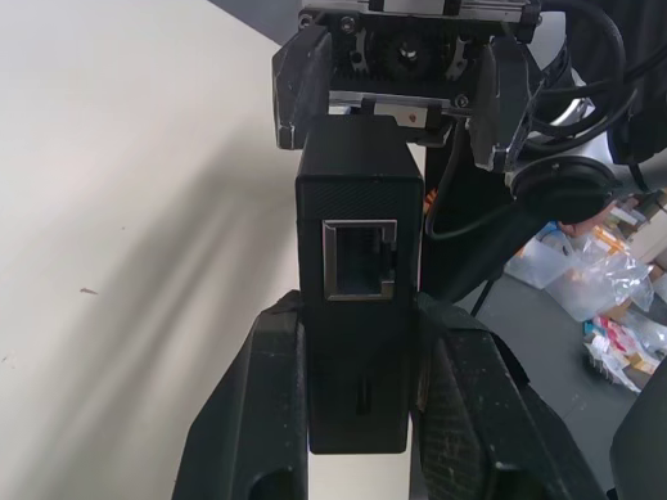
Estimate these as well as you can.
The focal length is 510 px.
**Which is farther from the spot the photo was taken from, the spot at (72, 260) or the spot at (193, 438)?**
the spot at (72, 260)

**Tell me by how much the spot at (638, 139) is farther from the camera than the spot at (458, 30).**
17.1 cm

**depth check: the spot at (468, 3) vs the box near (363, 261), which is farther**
the spot at (468, 3)

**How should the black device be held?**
Gently but firmly, by its sides.

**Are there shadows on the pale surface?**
Yes, soft, blurry shadows stretch diagonally across it.

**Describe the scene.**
A gripper with dark fingers holds a black rectangular device with a metal-rimmed square opening, over a pale surface. Another dark gripper, on a robot arm with looping black cables, is just beyond it. Clear plastic bags and colourful packaging lie on the grey floor at the right.

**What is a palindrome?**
It is a word or phrase that reads the same forwards and backwards, such as "level".

